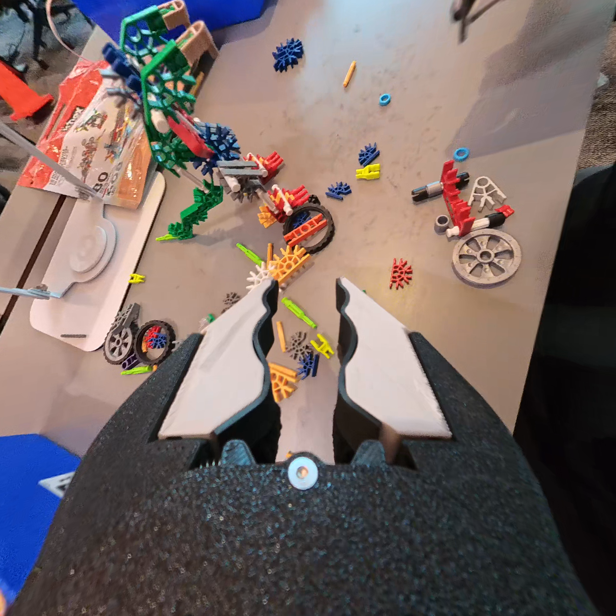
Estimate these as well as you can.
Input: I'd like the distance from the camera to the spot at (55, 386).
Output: approx. 29.8 cm
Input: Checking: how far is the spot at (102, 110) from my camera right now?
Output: approx. 38.8 cm
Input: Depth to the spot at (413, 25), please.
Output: approx. 23.8 cm
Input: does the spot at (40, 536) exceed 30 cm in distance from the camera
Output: no
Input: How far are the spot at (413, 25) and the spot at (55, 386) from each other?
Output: approx. 52.6 cm
